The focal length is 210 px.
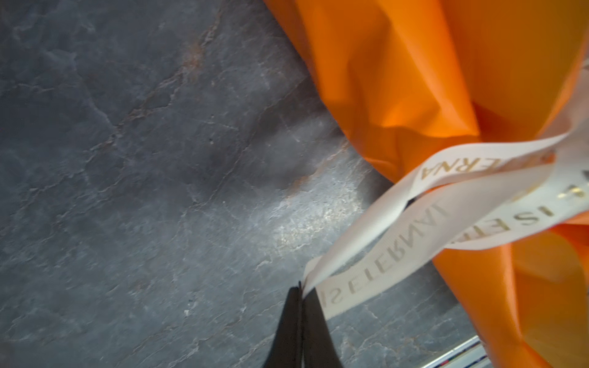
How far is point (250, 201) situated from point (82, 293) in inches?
5.25

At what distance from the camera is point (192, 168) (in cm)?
13.9

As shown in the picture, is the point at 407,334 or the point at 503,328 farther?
the point at 407,334

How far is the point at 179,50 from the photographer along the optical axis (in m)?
0.122

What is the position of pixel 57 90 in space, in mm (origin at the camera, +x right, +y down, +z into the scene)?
(-136, -47, 117)

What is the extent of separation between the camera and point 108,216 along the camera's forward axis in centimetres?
13.8

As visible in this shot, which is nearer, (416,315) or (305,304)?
(305,304)

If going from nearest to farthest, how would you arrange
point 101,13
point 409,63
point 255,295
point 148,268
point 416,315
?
point 409,63
point 101,13
point 148,268
point 255,295
point 416,315

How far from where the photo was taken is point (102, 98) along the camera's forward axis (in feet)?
0.397

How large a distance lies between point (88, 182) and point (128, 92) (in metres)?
0.060

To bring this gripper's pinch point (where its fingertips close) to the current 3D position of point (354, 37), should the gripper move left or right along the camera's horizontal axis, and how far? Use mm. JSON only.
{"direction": "right", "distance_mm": 22}

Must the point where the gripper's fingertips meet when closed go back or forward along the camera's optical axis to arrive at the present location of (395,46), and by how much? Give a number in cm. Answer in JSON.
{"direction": "back", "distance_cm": 2.3}

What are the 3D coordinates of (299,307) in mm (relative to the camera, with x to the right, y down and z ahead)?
(1, 45, 79)

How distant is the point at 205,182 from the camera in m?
0.143

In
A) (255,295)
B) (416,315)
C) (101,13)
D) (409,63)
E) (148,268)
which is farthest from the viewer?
(416,315)

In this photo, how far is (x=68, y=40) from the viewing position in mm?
112

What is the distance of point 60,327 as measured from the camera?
5.92 inches

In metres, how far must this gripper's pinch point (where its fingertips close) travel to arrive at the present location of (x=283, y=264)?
0.078

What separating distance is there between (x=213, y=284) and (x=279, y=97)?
0.464 feet

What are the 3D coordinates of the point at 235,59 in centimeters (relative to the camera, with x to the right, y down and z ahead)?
(-3.9, -7.0, 12.8)

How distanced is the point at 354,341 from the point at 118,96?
0.269 meters

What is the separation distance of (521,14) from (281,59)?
108mm

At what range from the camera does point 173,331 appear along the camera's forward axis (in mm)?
168

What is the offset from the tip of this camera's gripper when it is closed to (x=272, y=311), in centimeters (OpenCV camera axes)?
(-2.2, 5.5, 8.6)

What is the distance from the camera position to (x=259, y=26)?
12.6 centimetres

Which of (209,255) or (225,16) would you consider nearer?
(225,16)

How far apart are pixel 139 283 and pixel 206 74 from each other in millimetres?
148
